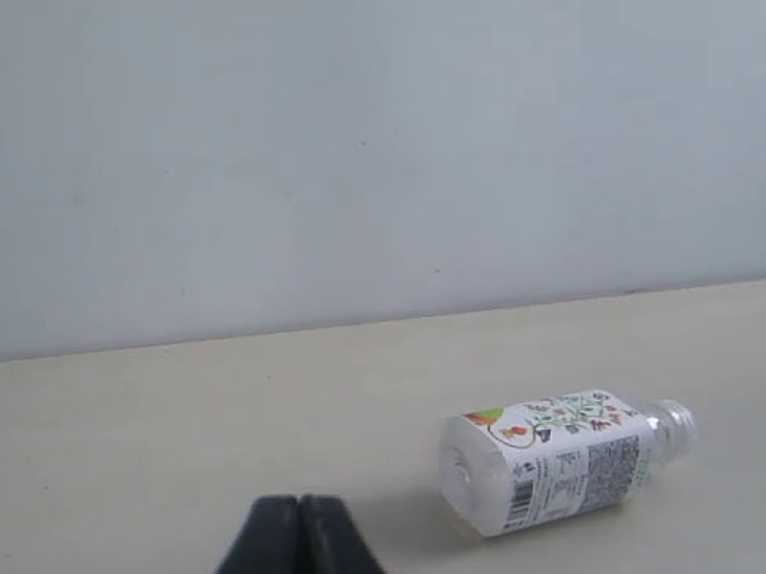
Work out how long the bottle located at 552,459 is.
(A) 13in
(B) 7in
-> (B) 7in
Would you mind estimating how wide the bottle located at 552,459 is?
(A) 3in
(B) 5in
-> (A) 3in
